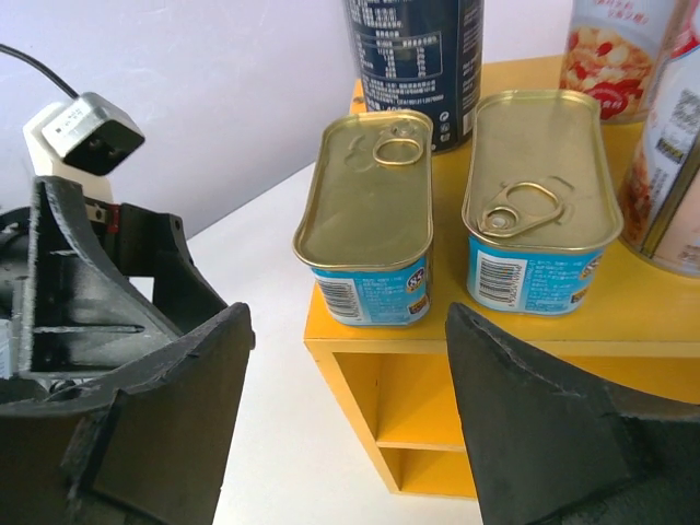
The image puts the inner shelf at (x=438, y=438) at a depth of 313mm.
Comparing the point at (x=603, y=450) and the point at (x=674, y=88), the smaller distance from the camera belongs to the point at (x=603, y=450).
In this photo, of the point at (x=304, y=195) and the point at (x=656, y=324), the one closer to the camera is the point at (x=656, y=324).
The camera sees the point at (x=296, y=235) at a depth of 172mm.
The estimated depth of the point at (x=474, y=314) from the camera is 130mm.
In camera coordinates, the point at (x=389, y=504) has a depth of 460mm.
